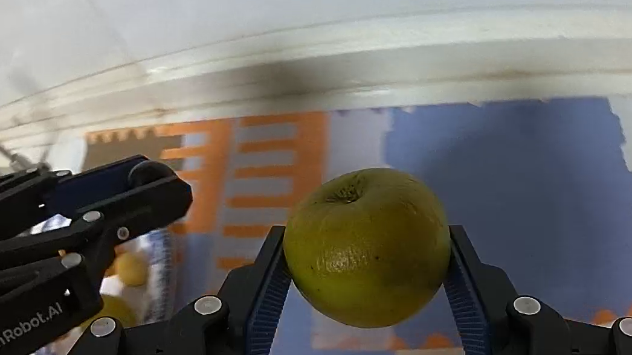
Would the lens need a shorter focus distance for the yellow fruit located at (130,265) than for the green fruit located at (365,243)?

no

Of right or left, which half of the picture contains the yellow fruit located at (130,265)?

left

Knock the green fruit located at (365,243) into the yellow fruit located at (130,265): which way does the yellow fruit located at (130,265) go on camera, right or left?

left

